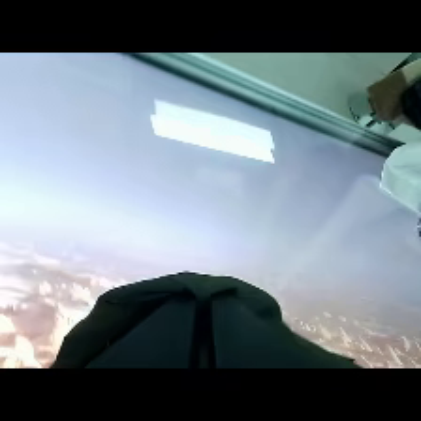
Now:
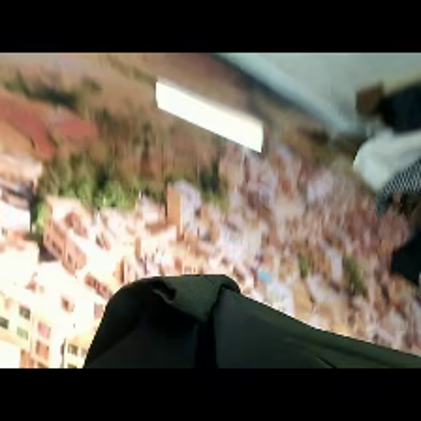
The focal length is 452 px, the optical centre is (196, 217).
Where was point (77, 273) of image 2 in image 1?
out of view
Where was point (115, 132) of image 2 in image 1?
out of view
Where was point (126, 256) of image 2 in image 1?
out of view
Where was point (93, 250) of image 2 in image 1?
out of view
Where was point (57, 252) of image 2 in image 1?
out of view
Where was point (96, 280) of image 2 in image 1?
out of view
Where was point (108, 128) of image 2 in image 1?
out of view
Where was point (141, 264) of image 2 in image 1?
out of view
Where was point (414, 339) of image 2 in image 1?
out of view
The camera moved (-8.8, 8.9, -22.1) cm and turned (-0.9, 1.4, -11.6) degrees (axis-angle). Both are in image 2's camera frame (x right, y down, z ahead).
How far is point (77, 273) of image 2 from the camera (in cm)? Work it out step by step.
Same point in image 1: out of view, so can't triangulate
Depth by eye: about 52.4 cm
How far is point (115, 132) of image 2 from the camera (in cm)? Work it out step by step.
Same point in image 1: out of view, so can't triangulate
Depth by eye: about 63.8 cm
